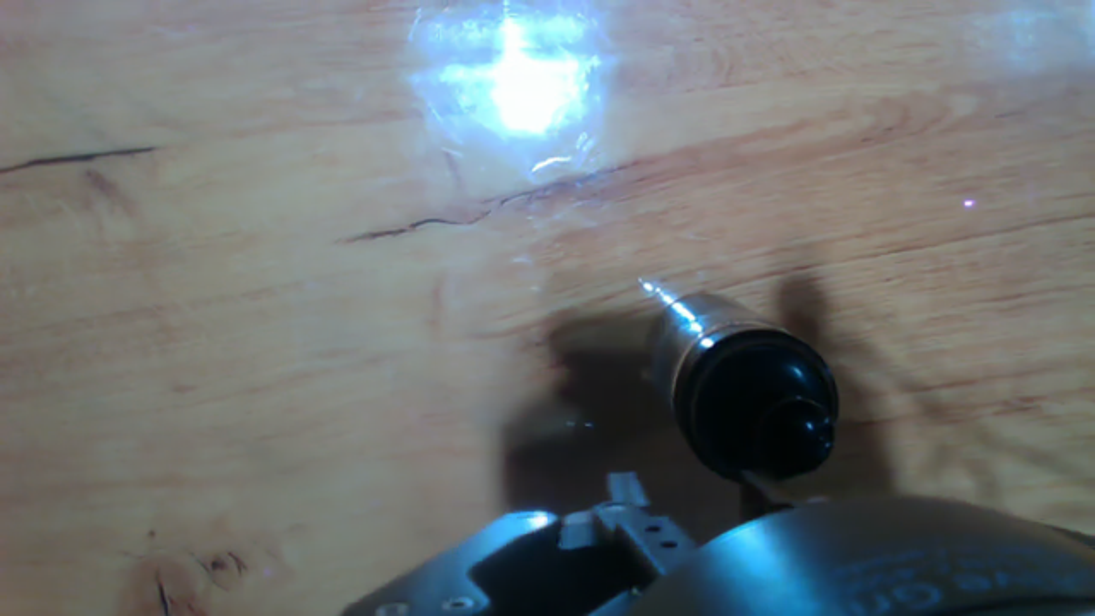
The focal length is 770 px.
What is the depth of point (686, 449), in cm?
43.5
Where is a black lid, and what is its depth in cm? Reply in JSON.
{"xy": [755, 409], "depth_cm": 29.2}
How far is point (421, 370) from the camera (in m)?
0.424
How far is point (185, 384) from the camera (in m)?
0.422
